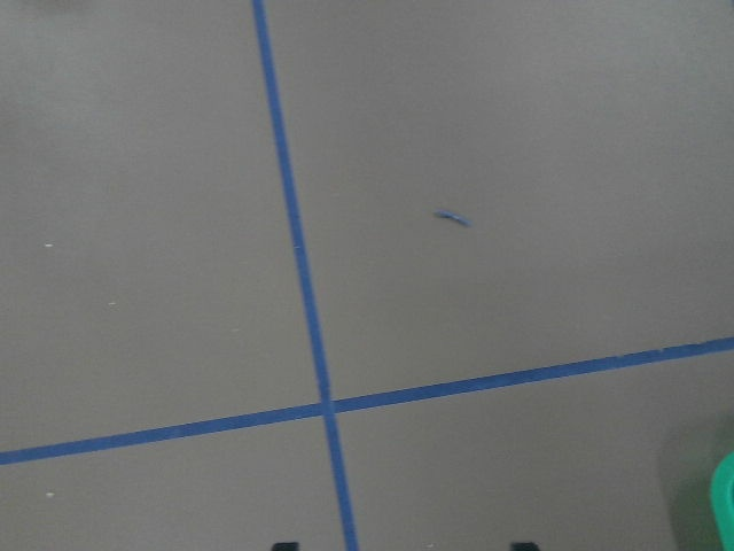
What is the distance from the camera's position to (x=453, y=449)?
387 mm

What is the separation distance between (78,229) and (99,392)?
0.419 ft

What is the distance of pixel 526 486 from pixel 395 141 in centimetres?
27.4

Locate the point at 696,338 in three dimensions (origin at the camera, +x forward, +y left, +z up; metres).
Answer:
(0.389, -0.241, -0.044)

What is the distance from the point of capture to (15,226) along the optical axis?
42.0 cm

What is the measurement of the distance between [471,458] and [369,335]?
0.115 meters

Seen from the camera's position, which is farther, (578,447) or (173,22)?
(173,22)

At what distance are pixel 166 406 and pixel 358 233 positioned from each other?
194mm

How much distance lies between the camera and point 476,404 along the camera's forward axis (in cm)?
39.0

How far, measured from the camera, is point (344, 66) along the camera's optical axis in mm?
422

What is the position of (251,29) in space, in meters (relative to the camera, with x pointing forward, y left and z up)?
(0.429, 0.093, 0.200)

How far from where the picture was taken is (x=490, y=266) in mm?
401

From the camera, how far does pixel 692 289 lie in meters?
0.393

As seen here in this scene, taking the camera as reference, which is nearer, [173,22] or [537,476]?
[537,476]

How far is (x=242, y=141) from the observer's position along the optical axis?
418 mm

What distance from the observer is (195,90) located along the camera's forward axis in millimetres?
425

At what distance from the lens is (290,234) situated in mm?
409

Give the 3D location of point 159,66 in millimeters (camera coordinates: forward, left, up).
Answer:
(429, 167, 171)

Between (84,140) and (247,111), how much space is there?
133mm

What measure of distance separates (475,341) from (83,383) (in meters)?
0.298
